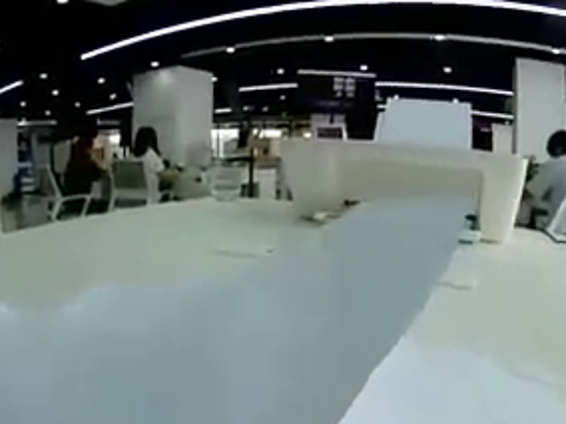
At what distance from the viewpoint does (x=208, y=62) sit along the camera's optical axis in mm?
5872

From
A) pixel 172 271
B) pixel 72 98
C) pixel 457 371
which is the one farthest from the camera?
pixel 72 98

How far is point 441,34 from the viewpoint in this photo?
15.751 feet

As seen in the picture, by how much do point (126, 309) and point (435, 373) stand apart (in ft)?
0.66

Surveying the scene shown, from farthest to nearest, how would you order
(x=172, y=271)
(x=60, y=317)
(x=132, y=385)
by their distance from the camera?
1. (x=172, y=271)
2. (x=60, y=317)
3. (x=132, y=385)

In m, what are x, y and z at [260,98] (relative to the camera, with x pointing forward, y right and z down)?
(5.675, -0.306, -1.587)

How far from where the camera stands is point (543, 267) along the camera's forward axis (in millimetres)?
468

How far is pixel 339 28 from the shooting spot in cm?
526.2

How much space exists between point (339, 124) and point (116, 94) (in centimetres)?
384.0

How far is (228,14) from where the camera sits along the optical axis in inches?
172.86

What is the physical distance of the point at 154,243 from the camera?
1.754ft

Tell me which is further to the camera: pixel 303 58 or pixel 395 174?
pixel 303 58

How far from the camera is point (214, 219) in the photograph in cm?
74.8

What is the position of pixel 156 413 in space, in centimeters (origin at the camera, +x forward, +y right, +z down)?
(15.1, -5.2, 8.1)

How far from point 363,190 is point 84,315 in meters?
0.56

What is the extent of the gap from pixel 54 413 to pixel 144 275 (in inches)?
9.52

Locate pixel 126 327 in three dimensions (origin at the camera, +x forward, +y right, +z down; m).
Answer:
(0.236, -0.096, 0.068)

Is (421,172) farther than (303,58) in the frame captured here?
No

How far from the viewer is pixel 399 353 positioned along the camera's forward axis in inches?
8.92

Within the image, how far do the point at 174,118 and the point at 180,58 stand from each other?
968mm

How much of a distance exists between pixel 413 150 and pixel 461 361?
1.644 ft

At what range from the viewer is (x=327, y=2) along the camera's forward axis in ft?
13.22

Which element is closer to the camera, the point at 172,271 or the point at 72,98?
the point at 172,271
